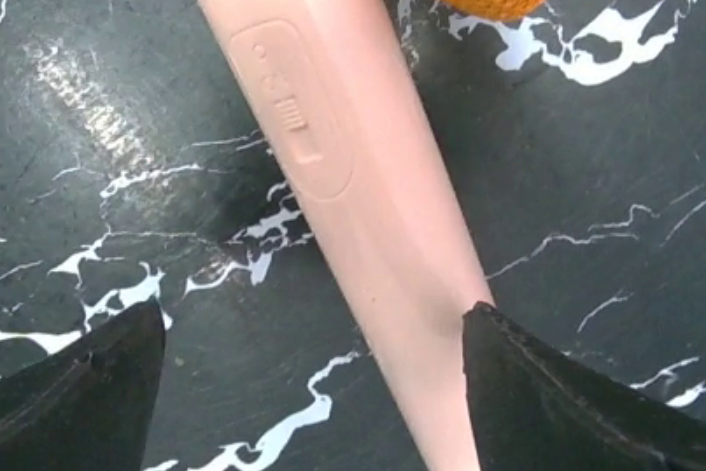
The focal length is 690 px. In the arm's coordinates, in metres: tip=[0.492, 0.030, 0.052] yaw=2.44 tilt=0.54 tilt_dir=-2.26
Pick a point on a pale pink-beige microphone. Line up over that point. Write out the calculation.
Pale pink-beige microphone: at (316, 132)
Where the gripper would land: (311, 257)
Offset right in the image ~ 0.001 m
Offset up in the image ~ 0.040 m
Image right, in the arm's axes = (cos(yaw), sin(yaw)) = (cos(2.44), sin(2.44)) = (-0.764, 0.645)
Image up, in the arm's axes = (-sin(yaw), cos(yaw)) = (-0.645, -0.764)
Move = offset right * image right + offset up * image up = 0.001 * (-0.764, 0.645) + 0.040 * (-0.645, -0.764) = (-0.027, -0.030) m
New position = tip + move = (0.492, 0.030) + (-0.027, -0.030) = (0.465, 0.000) m
Length of the move = sqrt((-0.027)**2 + (-0.030)**2) = 0.040 m
Lined up already (within 0.02 m)? 0.040 >= 0.02, so no
